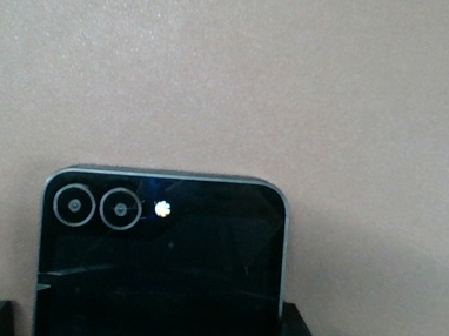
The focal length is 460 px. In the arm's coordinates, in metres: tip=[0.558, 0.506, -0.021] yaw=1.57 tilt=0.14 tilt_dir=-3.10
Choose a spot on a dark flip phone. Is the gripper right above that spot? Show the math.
Dark flip phone: pixel (161, 301)
Where the gripper would land: (146, 314)
Error right in the picture ≈ 0.006 m
Error up in the picture ≈ 0.013 m
Picture right, in the arm's axes = (cos(yaw), sin(yaw)) = (cos(1.57), sin(1.57)) = (0.001, 1.000)
Picture up, in the arm's axes = (-sin(yaw), cos(yaw)) = (-1.000, 0.001)
Move = error right * picture right + error up * picture up = 0.006 * (0.001, 1.000) + 0.013 * (-1.000, 0.001) = (-0.013, 0.006) m
New position = tip + move = (0.558, 0.506) + (-0.013, 0.006) = (0.545, 0.512) m
Length of the move = sqrt((-0.013)^2 + 0.006^2) = 0.014 m
Lined up (within 0.02 m)? 0.014 < 0.02, so yes
